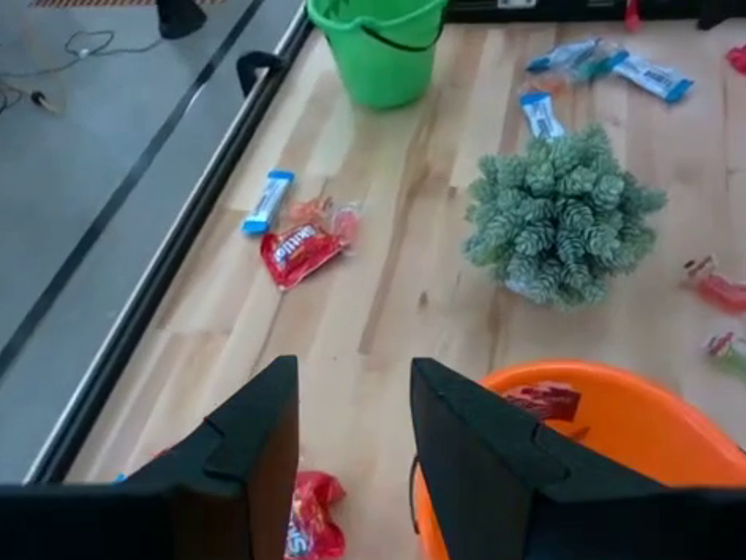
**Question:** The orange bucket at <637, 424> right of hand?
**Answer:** yes

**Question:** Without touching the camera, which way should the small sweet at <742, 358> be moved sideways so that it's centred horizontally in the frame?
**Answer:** left

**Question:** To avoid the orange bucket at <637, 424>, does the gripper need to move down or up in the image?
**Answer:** up

